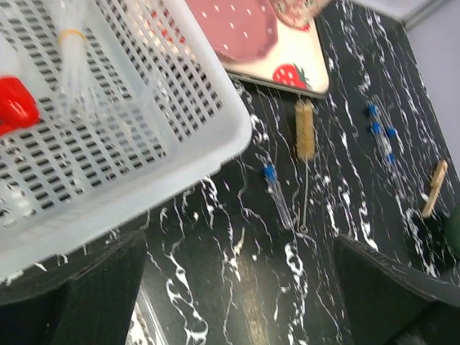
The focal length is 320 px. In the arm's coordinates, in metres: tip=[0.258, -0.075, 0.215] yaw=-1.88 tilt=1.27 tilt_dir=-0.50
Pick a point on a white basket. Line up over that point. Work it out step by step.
White basket: pixel (61, 185)
Going straight down, the gripper lands at: (135, 278)
Gap right in the image ≈ -0.080 m
Gap up in the image ≈ 0.079 m
Image right, in the arm's axes = (cos(yaw), sin(yaw)) = (cos(-1.88), sin(-1.88)) = (-0.304, -0.953)
Image up, in the arm's axes = (-sin(yaw), cos(yaw)) = (0.953, -0.304)
Move = gap right × image right + gap up × image up = -0.080 × (-0.304, -0.953) + 0.079 × (0.953, -0.304) = (0.100, 0.052) m
Goal = tip + move = (0.258, -0.075) + (0.100, 0.052) = (0.358, -0.023) m
Distance to move = √(0.100² + 0.052²) = 0.113 m
Lined up already (within 0.02 m)? 0.113 ≥ 0.02, so no
